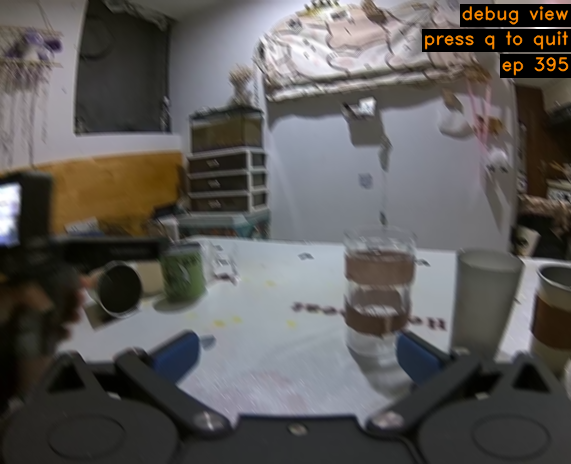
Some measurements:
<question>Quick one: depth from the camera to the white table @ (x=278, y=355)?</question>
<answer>Close to 31.7cm.</answer>
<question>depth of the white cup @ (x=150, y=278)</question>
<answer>Maybe 49.6cm.</answer>
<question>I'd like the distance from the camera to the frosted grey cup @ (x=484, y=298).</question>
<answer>Roughly 23.7cm.</answer>
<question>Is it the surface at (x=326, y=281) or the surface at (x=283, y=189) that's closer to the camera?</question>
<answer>The nearer one is the surface at (x=326, y=281).</answer>
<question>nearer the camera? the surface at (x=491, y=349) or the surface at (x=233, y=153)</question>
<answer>The surface at (x=491, y=349), it seems.</answer>
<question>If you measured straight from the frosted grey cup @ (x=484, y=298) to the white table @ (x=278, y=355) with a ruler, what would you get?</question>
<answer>roughly 22.5cm</answer>
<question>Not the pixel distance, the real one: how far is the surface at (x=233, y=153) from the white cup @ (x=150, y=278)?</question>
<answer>Around 88.2cm, point to point.</answer>
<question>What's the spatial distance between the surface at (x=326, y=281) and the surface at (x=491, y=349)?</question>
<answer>Around 31.2cm.</answer>
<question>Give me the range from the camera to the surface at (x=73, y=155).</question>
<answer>I'd estimate 103.7cm.</answer>
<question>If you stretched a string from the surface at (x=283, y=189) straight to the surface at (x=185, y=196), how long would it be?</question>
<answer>Somewhere around 62.6cm.</answer>
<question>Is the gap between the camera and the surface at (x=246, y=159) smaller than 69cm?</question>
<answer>no</answer>
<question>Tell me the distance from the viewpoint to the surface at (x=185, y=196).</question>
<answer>170.2cm, roughly.</answer>
